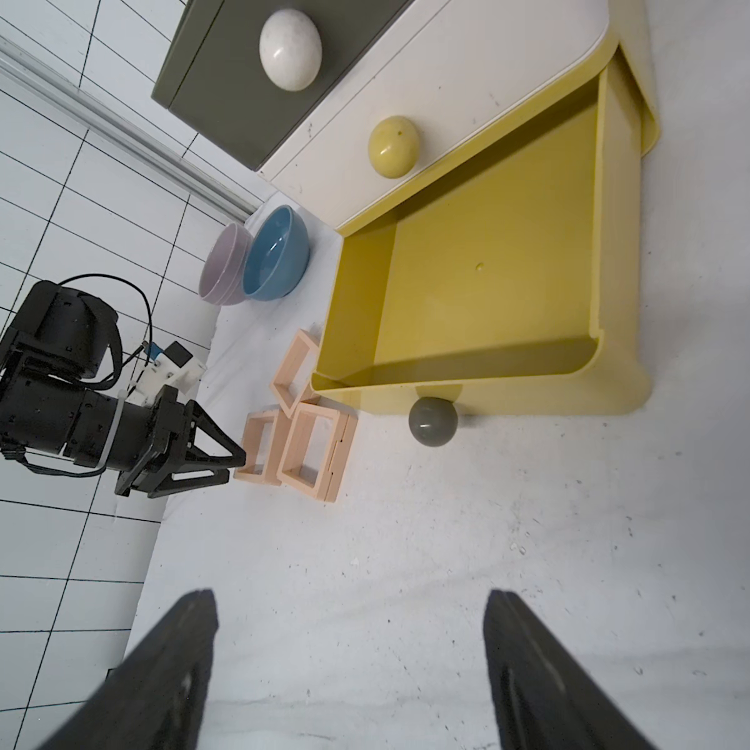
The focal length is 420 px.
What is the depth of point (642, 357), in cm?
20.5
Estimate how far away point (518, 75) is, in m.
0.20
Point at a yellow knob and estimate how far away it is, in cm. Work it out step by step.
Position in the image: (395, 136)
Edges: (368, 147), (419, 147)
Span in the image = 419 − 368 = 51 px
Actual span ≈ 2.7 cm
Distance from the camera = focal length × actual span ÷ span in the image = 420 × 2.7 ÷ 51 = 22.2 cm
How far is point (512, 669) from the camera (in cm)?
8.2
